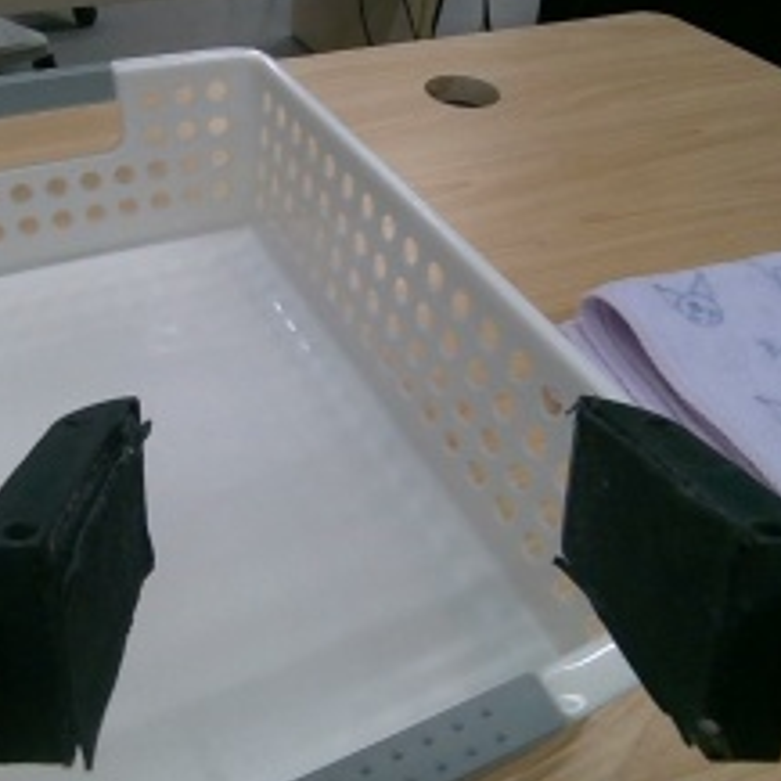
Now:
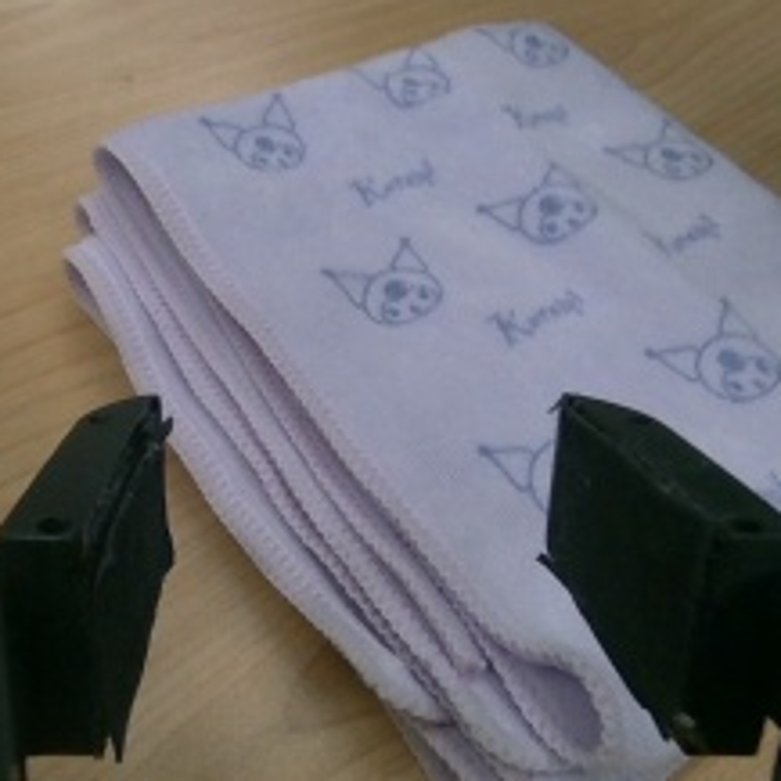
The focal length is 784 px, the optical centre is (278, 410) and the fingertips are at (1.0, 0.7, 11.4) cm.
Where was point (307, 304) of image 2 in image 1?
[752, 417]
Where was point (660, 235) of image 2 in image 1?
out of view
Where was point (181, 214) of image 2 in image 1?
[660, 347]
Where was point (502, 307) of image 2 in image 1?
out of view
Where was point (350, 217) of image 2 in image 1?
[764, 364]
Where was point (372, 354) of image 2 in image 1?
out of view
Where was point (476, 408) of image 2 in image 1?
out of view
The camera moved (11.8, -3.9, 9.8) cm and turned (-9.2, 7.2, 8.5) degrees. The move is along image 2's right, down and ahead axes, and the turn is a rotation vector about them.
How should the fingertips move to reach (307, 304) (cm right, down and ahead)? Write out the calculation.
In image 1: (752, 417)
Lens distortion: small
With the camera's turn undone = (752, 417) rotated by (9.2, -7.2, -8.5) degrees = (621, 234)
Shift in x = 621 - 307 = 314 px
Pixels from centre = 621 - 278 = 343 px
Depth = (focal length * move right - pixels from centre * move ahead) / shift = (784 * 11.8 - 343 * 9.8) / 314 = (9251.2 - 3361.4) / 314 = 5889.8 / 314 = 18.8 cm
Right of the camera = (x - centre x) * depth / focal length = (307 - 278) * 18.8 / 784 = 0.7 cm
Down from the camera = (y - centre y) * depth / focal length = (304 - 410) * 18.8 / 784 = -2.5 cm
Offset = (right, down, depth) - fingertips = (0.7, -2.5, 18.8) - (1.0, 0.7, 11.4) = (-0.3, -3.2, 7.4) cm
Would the fingertips close on that exact spot? no
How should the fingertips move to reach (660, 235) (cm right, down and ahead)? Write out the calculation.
In image 1: out of view, so can't triangulate
Estimated depth: about 20.8 cm
Right of the camera = (x - centre x) * depth / focal length = (660 - 278) * 20.8 / 784 = 10.1 cm
Down from the camera = (y - centre y) * depth / focal length = (235 - 410) * 20.8 / 784 = -4.6 cm
Offset = (right, down, depth) - fingertips = (10.1, -4.6, 20.8) - (1.0, 0.7, 11.4) = (9.1, -5.3, 9.4) cm
Would the fingertips close on that exact spot? no
